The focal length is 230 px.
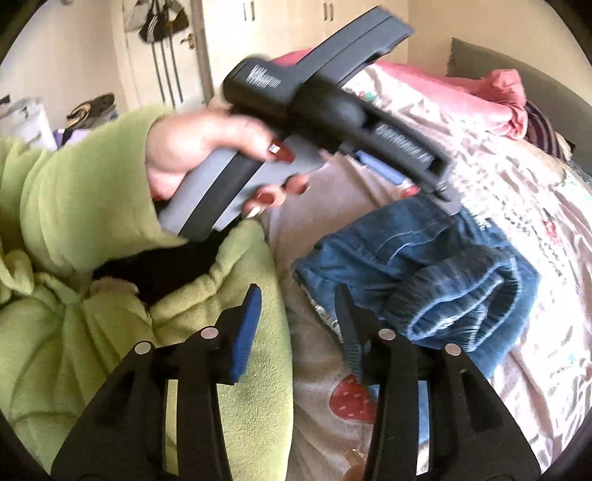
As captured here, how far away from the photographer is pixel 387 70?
0.629 meters

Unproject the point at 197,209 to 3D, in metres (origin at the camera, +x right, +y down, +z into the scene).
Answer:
(-0.066, -0.018, 0.145)

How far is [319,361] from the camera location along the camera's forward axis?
0.187 m

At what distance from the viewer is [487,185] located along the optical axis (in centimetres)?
30.6

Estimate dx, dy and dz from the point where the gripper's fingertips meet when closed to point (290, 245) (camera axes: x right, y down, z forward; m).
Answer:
(-0.007, -0.026, 0.145)

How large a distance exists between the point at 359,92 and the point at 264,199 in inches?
24.06

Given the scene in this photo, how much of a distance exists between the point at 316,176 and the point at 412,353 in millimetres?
311

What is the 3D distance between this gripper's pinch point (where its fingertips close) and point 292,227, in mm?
172

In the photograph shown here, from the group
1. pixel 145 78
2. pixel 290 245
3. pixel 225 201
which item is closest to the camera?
pixel 225 201

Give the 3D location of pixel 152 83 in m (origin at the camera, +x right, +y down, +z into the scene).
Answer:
(-1.600, -1.708, 1.744)

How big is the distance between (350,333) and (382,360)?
2.0 cm

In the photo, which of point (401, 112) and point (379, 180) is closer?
point (379, 180)

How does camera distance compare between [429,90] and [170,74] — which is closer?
[429,90]

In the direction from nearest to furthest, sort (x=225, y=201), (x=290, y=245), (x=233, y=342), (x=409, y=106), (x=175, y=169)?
(x=233, y=342) < (x=175, y=169) < (x=225, y=201) < (x=290, y=245) < (x=409, y=106)

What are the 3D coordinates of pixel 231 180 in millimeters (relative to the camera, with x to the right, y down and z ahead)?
(-41, -36, 140)

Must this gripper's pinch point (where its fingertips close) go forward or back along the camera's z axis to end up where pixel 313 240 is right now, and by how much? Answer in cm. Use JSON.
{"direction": "forward", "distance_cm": 14.4}

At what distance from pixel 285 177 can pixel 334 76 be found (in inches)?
3.20

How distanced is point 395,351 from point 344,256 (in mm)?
134

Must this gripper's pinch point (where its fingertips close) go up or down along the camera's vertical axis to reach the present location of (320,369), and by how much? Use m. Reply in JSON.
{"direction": "down", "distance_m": 0.085}

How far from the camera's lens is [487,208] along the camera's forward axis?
0.264 meters

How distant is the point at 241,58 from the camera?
1.595m

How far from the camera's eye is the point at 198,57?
5.698 ft

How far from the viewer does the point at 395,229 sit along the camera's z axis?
200 mm

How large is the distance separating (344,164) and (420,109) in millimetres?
435

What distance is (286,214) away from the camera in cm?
31.1

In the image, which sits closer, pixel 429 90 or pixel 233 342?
pixel 233 342

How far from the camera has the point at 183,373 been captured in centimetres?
5.7
